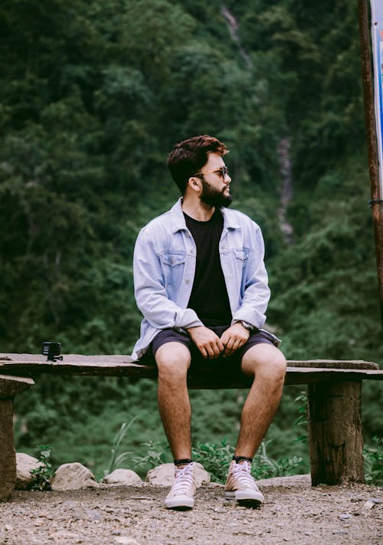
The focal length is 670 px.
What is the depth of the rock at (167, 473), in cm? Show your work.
Endpoints: (146, 475), (209, 475)
Actual span ~ 35.0 cm
Apparent span = 209 - 146 = 63 px
Depth = focal length * actual span / apparent span = 670 * 35.0 / 63 = 372.2 cm
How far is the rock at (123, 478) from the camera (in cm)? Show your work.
Endpoints: (102, 480), (143, 482)
Actual span ~ 23.4 cm
Apparent span = sqrt((143 - 102)**2 + (482 - 480)**2) = 41 px
Depth = focal length * actual span / apparent span = 670 * 23.4 / 41 = 382.4 cm
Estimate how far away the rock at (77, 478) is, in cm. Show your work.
Endpoints: (50, 486), (96, 481)
Actual span ~ 24.4 cm
Apparent span = sqrt((96 - 50)**2 + (486 - 481)**2) = 46 px
Depth = focal length * actual span / apparent span = 670 * 24.4 / 46 = 355.4 cm
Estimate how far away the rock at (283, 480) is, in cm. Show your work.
Endpoints: (257, 484), (311, 480)
Actual span ~ 30.6 cm
Apparent span = sqrt((311 - 257)**2 + (484 - 480)**2) = 54 px
Depth = focal length * actual span / apparent span = 670 * 30.6 / 54 = 379.7 cm
